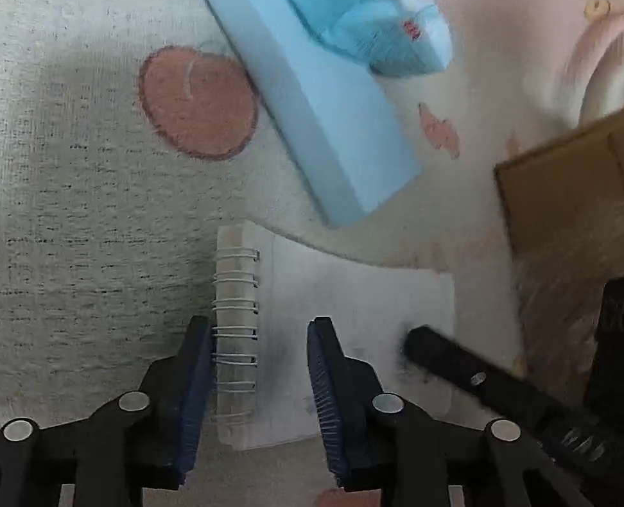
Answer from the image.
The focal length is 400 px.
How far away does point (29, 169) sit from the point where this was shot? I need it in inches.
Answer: roughly 4.1 in
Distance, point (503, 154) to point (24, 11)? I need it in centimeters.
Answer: roughly 41.5 cm
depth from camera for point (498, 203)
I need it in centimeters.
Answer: roughly 33.6 cm
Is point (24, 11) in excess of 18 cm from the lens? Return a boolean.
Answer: false
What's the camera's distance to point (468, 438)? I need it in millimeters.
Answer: roughly 76 mm
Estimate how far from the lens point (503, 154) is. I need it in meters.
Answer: roughly 0.371 m
